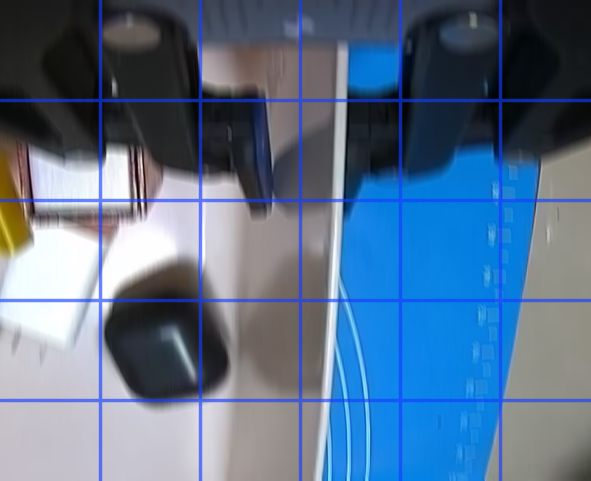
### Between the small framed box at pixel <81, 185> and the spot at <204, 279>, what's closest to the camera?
small framed box at pixel <81, 185>

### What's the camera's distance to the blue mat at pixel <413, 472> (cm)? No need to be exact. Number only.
28

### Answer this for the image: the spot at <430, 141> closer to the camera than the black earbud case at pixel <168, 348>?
Yep.

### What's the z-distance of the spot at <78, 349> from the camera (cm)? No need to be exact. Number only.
23

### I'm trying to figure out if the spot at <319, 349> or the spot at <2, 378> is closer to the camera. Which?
spot at <319, 349>

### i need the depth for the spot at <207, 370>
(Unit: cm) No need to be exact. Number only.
21

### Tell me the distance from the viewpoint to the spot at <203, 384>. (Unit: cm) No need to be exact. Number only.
21

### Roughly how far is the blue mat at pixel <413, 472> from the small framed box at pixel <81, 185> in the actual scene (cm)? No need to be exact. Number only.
22

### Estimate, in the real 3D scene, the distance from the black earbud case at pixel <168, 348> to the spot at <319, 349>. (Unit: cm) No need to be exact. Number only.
10

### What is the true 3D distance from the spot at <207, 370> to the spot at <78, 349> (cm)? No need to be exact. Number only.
6

